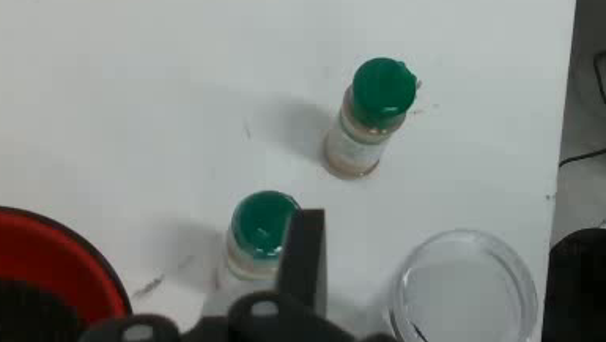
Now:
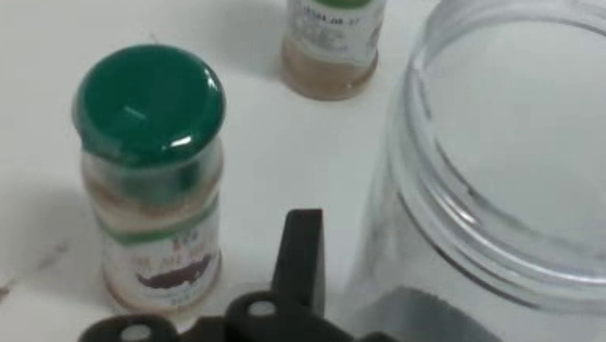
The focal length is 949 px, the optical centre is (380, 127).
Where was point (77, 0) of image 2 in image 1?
[202, 96]
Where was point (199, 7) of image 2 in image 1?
[274, 107]
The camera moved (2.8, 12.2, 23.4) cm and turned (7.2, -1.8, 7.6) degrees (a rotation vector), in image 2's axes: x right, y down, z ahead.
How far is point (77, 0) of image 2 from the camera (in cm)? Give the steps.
Same point in image 1: (202, 96)
Lens distortion: small
Corrected for the turn = (202, 96) rotated by (-7.2, 1.8, -7.6) degrees = (237, 237)
Parallax in y = 237 - 0 = 237 px
Pixels from centre = 237 - 127 = 110 px
Depth = (focal length * move down - pixels from centre * move ahead) / parallax = (949 * 12.2 - 110 * 23.4) / 237 = (11577.8 - 2574) / 237 = 9003.8 / 237 = 38.0 cm
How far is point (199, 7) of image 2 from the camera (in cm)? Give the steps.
Same point in image 1: (274, 107)
Lens distortion: small
Corrected for the turn = (274, 107) rotated by (-7.2, 1.8, -7.6) degrees = (310, 238)
Parallax in y = 238 - 7 = 231 px
Pixels from centre = 238 - 127 = 111 px
Depth = (focal length * move down - pixels from centre * move ahead) / parallax = (949 * 12.2 - 111 * 23.4) / 231 = (11577.8 - 2597.4) / 231 = 8980.4 / 231 = 38.9 cm
